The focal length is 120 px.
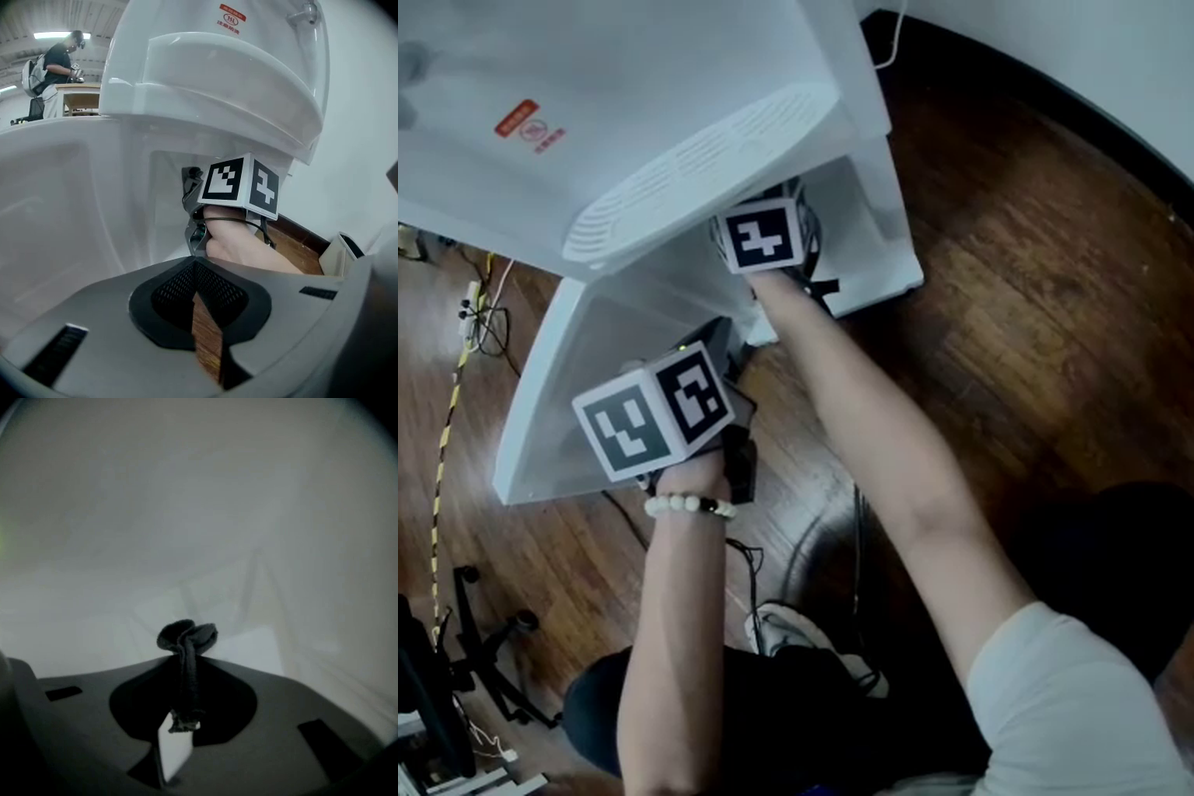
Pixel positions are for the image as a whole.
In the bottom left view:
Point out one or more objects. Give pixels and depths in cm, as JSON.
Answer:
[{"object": "dim white cabinet", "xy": [172, 515], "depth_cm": 13.6}]

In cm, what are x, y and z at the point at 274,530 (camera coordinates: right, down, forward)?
(10.2, -8.7, 13.1)

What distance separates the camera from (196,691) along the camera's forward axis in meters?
0.074

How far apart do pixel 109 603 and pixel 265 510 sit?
25.9 centimetres

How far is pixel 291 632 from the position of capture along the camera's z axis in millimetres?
125

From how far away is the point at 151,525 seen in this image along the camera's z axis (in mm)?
138

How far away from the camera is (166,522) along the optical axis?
137 mm

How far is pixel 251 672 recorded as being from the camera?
0.068 metres

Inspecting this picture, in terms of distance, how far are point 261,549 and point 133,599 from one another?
177mm

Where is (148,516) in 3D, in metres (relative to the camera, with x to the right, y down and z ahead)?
(-0.068, -0.114, 0.137)

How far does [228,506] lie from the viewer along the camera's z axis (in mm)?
136

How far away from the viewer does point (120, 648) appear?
142 millimetres

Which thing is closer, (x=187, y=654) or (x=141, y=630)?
(x=187, y=654)

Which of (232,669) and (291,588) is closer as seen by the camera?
(232,669)

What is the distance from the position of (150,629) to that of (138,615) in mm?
25

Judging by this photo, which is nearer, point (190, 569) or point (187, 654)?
point (187, 654)

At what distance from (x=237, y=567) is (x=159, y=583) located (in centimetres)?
9.8

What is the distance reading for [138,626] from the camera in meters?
0.146
